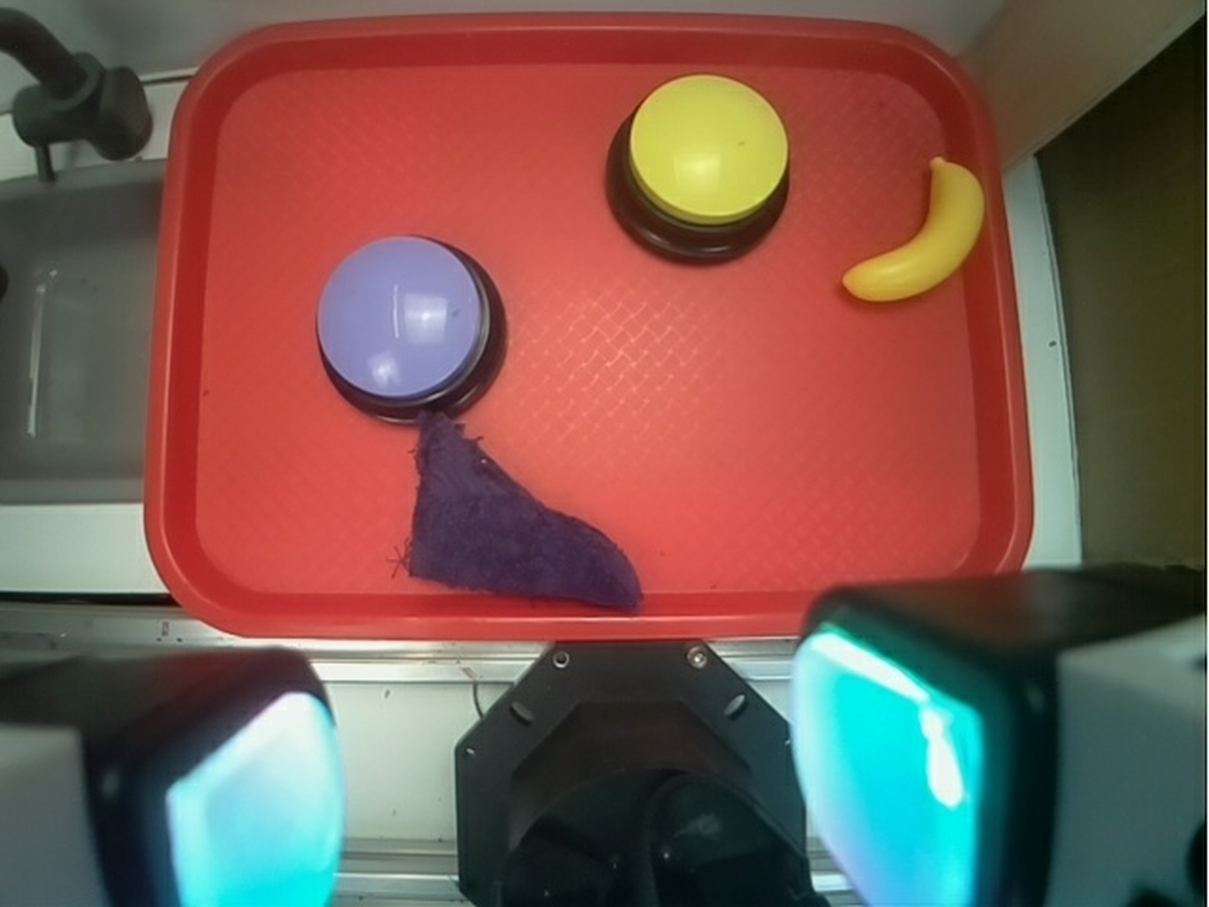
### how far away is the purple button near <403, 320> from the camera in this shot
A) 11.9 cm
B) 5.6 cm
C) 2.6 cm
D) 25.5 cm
D

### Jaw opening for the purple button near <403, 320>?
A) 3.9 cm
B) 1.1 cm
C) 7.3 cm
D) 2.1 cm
C

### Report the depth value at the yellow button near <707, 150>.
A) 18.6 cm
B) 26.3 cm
B

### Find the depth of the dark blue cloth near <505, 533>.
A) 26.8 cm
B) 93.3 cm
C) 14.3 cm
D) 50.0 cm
A

